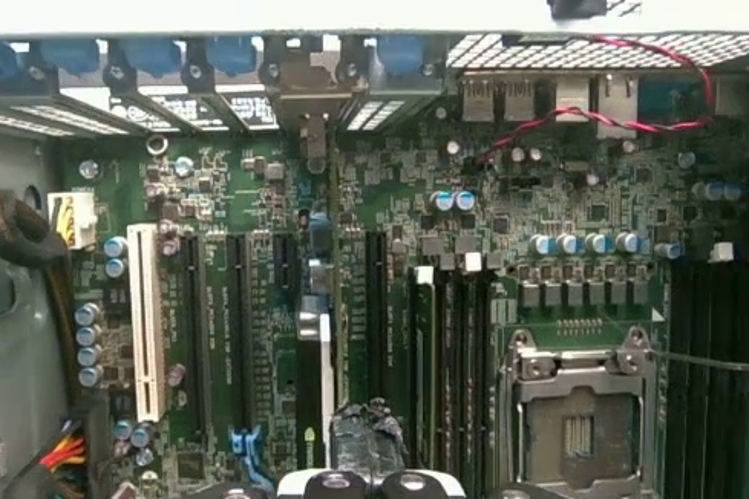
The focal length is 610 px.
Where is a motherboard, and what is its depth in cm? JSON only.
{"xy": [455, 288], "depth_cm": 27.2}
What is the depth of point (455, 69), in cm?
23.3
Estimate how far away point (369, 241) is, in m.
0.27
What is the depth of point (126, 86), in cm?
15.8
